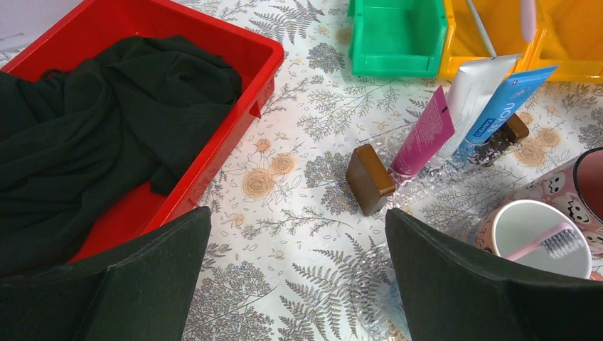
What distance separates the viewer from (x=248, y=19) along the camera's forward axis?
510mm

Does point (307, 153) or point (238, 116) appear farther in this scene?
point (307, 153)

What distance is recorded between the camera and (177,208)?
0.983ft

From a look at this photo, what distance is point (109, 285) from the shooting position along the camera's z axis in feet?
0.23

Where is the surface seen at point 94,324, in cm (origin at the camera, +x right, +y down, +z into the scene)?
(-4.6, 3.3, 6.7)

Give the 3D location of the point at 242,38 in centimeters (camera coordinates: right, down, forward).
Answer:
(-7.8, -17.3, 39.0)

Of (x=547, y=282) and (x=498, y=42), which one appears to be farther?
(x=498, y=42)

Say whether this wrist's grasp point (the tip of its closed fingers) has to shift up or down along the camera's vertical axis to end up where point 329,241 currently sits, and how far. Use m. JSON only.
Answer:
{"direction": "down", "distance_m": 0.061}

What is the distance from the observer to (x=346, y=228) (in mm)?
367

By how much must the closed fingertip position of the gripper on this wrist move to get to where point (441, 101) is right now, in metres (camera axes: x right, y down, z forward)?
(0.115, -0.077, 0.098)

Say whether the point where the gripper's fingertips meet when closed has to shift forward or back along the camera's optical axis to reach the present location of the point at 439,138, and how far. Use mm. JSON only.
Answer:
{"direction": "forward", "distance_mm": 103}

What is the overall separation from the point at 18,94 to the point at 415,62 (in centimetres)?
47.6

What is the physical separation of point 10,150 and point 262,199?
0.26 meters

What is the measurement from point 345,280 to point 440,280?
0.871ft

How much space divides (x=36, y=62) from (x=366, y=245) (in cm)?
46.8

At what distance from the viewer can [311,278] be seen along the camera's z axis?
34.3 cm

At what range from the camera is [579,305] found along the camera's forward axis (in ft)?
0.16

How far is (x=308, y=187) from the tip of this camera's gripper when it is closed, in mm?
238

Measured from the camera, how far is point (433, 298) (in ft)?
0.32

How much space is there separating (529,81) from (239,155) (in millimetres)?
321

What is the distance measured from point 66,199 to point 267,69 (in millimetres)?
263

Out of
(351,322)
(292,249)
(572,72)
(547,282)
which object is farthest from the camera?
(572,72)

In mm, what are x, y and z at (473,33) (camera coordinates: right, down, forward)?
(279, -231, 495)

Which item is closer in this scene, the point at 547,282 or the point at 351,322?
the point at 547,282

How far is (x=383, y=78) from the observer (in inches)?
18.08

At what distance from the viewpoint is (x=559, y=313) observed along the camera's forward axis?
0.05 m

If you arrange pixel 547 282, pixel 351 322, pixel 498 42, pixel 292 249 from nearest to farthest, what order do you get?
pixel 547 282 → pixel 351 322 → pixel 292 249 → pixel 498 42
